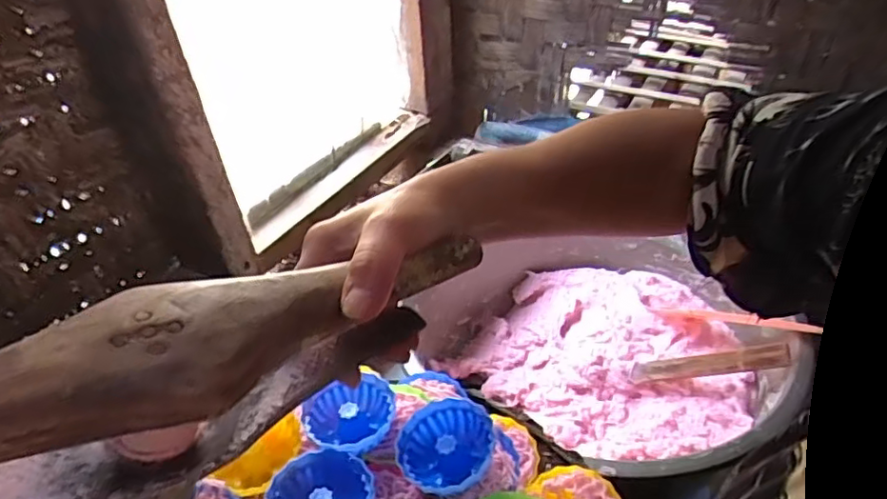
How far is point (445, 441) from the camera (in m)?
0.376
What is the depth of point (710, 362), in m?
0.613
